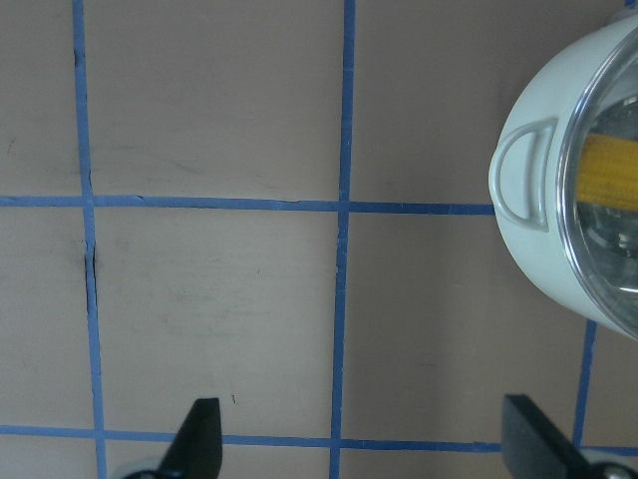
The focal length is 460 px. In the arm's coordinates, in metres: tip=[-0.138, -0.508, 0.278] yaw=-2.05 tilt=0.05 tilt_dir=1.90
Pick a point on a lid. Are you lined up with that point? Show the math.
Lid: pixel (596, 190)
Spot straight below the gripper: (344, 260)
Error right in the image: about 0.181 m
Error up in the image: about 0.068 m
Image right, in the arm's axes = (cos(yaw), sin(yaw)) = (cos(-2.05), sin(-2.05)) = (-0.461, -0.887)
Image up, in the arm's axes = (-sin(yaw), cos(yaw)) = (0.887, -0.461)
Move = error right * image right + error up * image up = 0.181 * (-0.461, -0.887) + 0.068 * (0.887, -0.461) = (-0.023, -0.192) m
Goal = tip + move = (-0.138, -0.508) + (-0.023, -0.192) = (-0.161, -0.700) m
Length of the move = sqrt((-0.023)^2 + (-0.192)^2) = 0.193 m
Lined up (within 0.02 m)? 0.193 >= 0.02, so no
